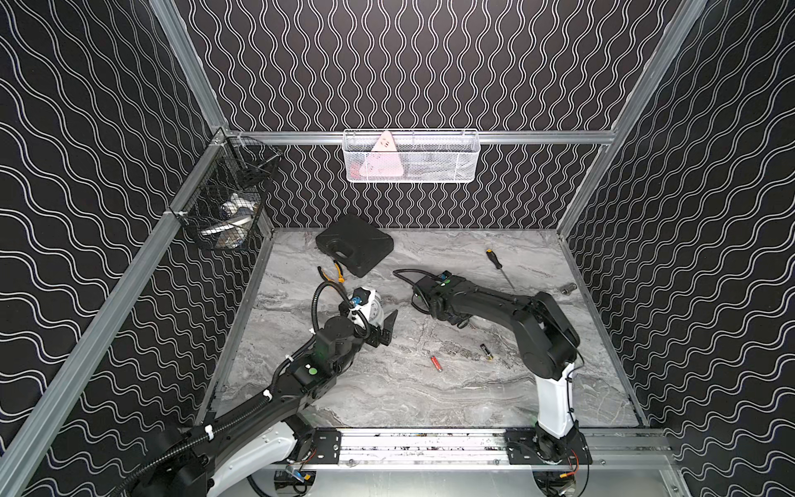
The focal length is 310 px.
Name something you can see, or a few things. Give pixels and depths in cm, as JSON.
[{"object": "black gold AA battery", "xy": [489, 356], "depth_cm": 90.1}]
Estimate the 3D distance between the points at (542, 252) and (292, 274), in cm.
93.1
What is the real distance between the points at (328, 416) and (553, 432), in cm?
53.8
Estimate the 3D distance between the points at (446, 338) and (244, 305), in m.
0.696
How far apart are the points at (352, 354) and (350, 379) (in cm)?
24.9
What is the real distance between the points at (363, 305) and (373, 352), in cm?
31.4
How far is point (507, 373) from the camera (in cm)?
88.0
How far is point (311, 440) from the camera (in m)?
0.672
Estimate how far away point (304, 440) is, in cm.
65.7
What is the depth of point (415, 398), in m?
0.838
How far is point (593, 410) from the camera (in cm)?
81.6
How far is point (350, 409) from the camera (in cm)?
82.1
